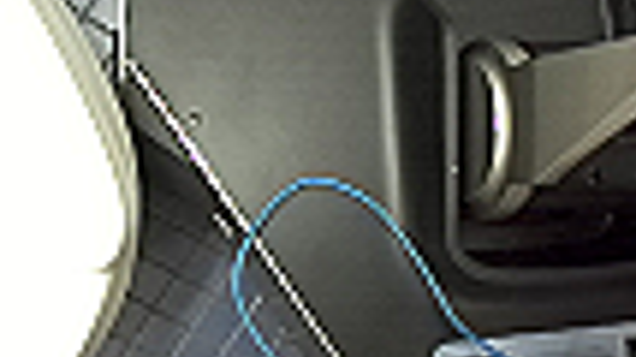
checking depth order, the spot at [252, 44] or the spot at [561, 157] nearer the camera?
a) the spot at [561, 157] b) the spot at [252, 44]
a)
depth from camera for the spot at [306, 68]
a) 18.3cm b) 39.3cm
b)
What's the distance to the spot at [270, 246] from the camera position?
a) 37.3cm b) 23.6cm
a)
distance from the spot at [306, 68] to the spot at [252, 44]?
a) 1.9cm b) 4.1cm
b)
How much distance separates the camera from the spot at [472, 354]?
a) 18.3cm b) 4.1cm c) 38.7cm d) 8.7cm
c)
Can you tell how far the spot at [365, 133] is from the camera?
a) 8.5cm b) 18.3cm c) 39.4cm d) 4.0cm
c)
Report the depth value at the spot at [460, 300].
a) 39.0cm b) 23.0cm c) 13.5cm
a)
